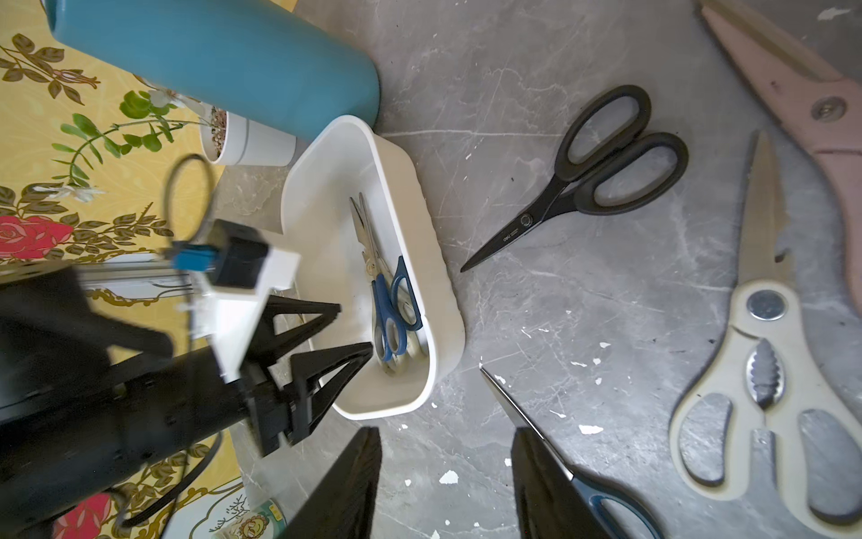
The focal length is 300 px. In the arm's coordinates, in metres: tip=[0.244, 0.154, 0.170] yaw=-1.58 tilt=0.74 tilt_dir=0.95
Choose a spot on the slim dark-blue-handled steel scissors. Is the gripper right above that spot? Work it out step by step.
Slim dark-blue-handled steel scissors: pixel (591, 489)
Going straight down, the gripper lands at: (571, 330)
Gap right in the picture ≈ 0.018 m
Gap up in the picture ≈ -0.105 m
Picture right, in the arm's axes = (cos(yaw), sin(yaw)) = (cos(-1.58), sin(-1.58)) = (-0.009, -1.000)
Picture up, in the arm's axes = (-sin(yaw), cos(yaw)) = (1.000, -0.009)
Move = gap right · picture right + gap up · picture up = 0.018 · (-0.009, -1.000) + (-0.105) · (1.000, -0.009) = (-0.105, -0.017) m
New position = tip + move = (0.244, 0.154) + (-0.105, -0.017) = (0.139, 0.137) m
Distance to move = √((-0.105)² + (-0.017)²) = 0.106 m
Lined up (within 0.02 m)? 0.106 ≥ 0.02, so no
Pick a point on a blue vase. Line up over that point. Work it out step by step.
Blue vase: pixel (235, 53)
Going straight down, the gripper lands at: (571, 330)
Gap right in the picture ≈ -0.197 m
Gap up in the picture ≈ 0.185 m
Picture right, in the arm's axes = (cos(yaw), sin(yaw)) = (cos(-1.58), sin(-1.58)) = (-0.009, -1.000)
Picture up, in the arm's axes = (-sin(yaw), cos(yaw)) = (1.000, -0.009)
Move = gap right · picture right + gap up · picture up = -0.197 · (-0.009, -1.000) + 0.185 · (1.000, -0.009) = (0.187, 0.195) m
New position = tip + move = (0.244, 0.154) + (0.187, 0.195) = (0.431, 0.349) m
Distance to move = √(0.187² + 0.195²) = 0.270 m
Lined up already (within 0.02 m)? 0.270 ≥ 0.02, so no
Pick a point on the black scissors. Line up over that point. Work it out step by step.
Black scissors: pixel (624, 148)
Going straight down, the gripper lands at: (571, 330)
Gap right in the picture ≈ 0.029 m
Gap up in the picture ≈ 0.118 m
Picture right, in the arm's axes = (cos(yaw), sin(yaw)) = (cos(-1.58), sin(-1.58)) = (-0.009, -1.000)
Picture up, in the arm's axes = (-sin(yaw), cos(yaw)) = (1.000, -0.009)
Move = gap right · picture right + gap up · picture up = 0.029 · (-0.009, -1.000) + 0.118 · (1.000, -0.009) = (0.118, -0.030) m
New position = tip + move = (0.244, 0.154) + (0.118, -0.030) = (0.362, 0.124) m
Distance to move = √(0.118² + (-0.030)²) = 0.122 m
Lined up already (within 0.02 m)? 0.122 ≥ 0.02, so no
